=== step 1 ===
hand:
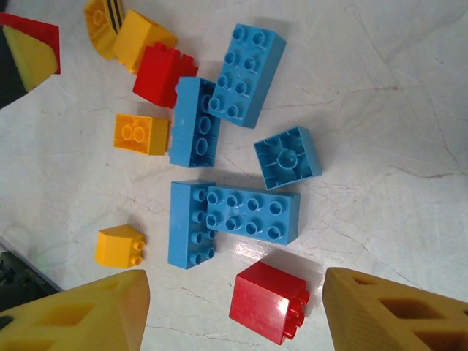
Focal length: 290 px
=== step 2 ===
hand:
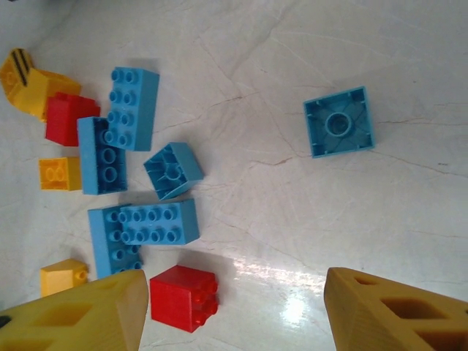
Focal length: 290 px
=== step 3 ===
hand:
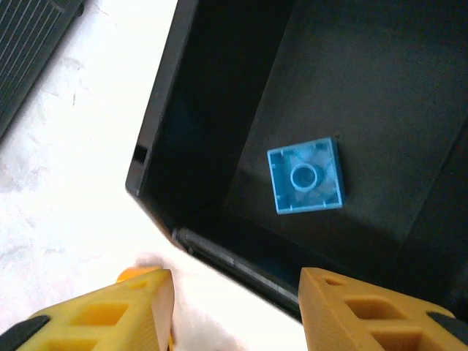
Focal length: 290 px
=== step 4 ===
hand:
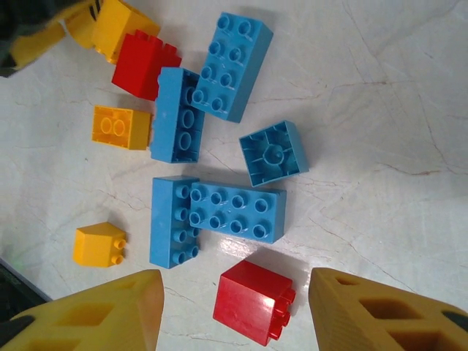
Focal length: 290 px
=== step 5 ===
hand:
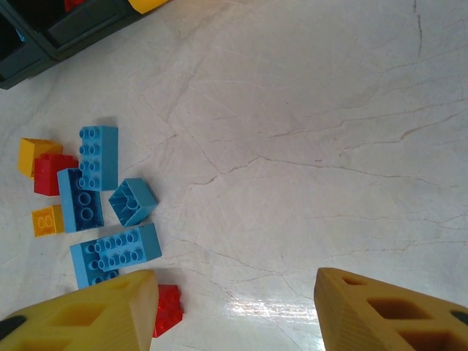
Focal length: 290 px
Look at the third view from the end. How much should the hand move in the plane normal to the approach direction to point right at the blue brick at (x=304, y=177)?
To line the gripper up with the blue brick at (x=304, y=177), it should move 0.034 m to the right and 0.010 m up.
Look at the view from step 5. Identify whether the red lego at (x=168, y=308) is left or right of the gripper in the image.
With respect to the fingers, the red lego at (x=168, y=308) is located on the left.
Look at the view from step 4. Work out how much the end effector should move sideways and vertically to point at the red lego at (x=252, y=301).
To line the gripper up with the red lego at (x=252, y=301), it should move 0.011 m to the right and 0.070 m down.
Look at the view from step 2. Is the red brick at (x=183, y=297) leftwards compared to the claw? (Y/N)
Y
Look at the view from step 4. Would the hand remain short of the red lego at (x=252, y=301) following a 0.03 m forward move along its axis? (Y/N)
Y
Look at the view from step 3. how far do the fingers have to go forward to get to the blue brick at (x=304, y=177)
Only counting the approach direction, the blue brick at (x=304, y=177) is forward of the fingertip plane by 0.058 m.
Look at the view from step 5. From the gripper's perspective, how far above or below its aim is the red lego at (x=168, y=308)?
In the end effector frame, the vertical misalignment between the approach axis and the red lego at (x=168, y=308) is 0.133 m down.
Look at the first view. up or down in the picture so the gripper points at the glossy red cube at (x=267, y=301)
The gripper, to aim squarely at the glossy red cube at (x=267, y=301), must move in the image down.
